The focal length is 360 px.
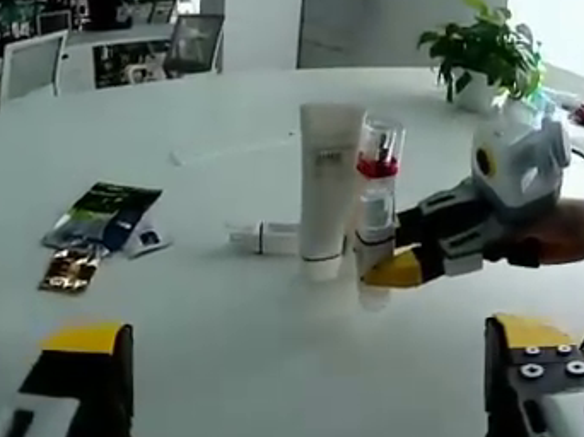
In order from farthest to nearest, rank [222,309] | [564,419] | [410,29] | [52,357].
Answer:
[410,29] > [222,309] > [52,357] > [564,419]

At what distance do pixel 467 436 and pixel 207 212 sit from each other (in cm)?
39.0

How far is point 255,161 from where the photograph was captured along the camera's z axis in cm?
59.4

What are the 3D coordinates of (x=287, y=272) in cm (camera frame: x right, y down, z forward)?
(-0.5, 5.8, 38.3)

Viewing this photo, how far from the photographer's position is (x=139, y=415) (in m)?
0.232

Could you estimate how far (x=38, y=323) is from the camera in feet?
0.923

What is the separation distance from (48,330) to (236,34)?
9.225 ft

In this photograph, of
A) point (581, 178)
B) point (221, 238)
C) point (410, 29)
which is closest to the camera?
point (221, 238)

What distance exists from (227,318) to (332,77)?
1050mm

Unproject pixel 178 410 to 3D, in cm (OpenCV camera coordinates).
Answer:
(-8.8, 15.2, 24.3)

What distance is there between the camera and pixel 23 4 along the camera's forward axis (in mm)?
3048

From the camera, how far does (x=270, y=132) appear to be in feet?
2.312

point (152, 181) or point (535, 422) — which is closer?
point (535, 422)

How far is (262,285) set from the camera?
365mm

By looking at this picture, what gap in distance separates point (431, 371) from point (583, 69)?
7.978ft

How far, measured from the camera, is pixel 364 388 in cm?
27.0

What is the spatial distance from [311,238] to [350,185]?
0.208 ft

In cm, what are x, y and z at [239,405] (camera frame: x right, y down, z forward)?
(-4.1, 14.8, 25.3)

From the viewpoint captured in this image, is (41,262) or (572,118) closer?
(41,262)

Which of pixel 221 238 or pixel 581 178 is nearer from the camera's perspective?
pixel 221 238

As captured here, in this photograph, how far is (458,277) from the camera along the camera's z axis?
379 mm

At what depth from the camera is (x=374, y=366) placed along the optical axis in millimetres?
289

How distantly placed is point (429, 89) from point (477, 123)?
13.54 inches
